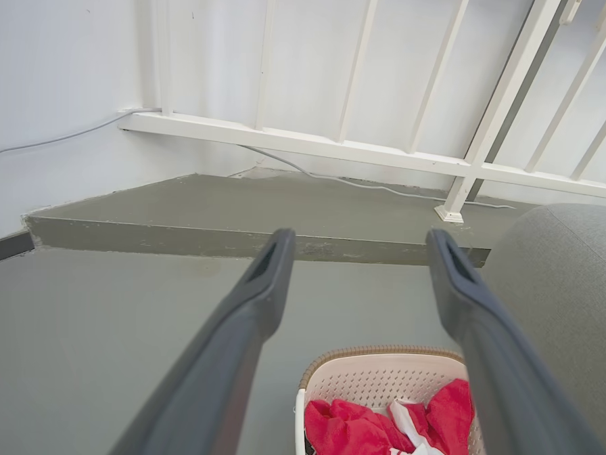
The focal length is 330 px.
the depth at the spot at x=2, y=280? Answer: Estimated at 65.9 cm.
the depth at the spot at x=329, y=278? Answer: Roughly 78.3 cm from the viewpoint.
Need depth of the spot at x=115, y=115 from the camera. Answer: Around 71.3 cm.
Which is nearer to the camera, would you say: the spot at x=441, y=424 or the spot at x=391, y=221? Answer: Going with the spot at x=441, y=424.
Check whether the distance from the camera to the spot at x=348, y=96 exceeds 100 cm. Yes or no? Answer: no
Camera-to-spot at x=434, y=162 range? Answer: About 83.8 cm.
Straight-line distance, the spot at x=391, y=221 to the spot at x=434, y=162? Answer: They're about 19.6 cm apart.
